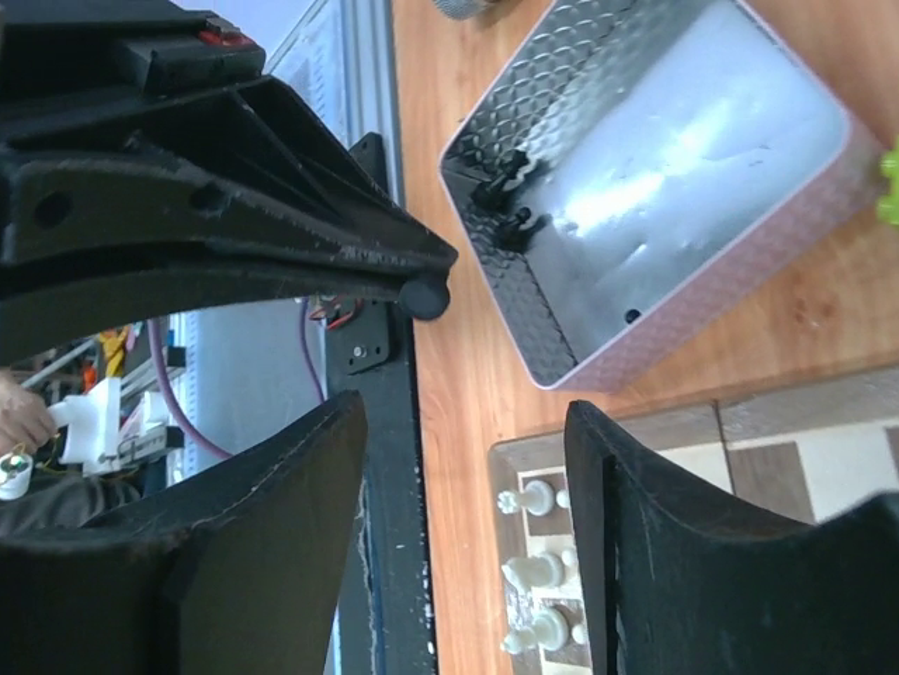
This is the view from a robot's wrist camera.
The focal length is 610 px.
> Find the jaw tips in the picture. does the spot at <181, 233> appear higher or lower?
higher
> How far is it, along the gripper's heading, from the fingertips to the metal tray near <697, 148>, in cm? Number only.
18
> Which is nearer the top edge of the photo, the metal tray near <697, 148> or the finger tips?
the metal tray near <697, 148>
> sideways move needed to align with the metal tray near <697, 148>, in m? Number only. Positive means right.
0.11
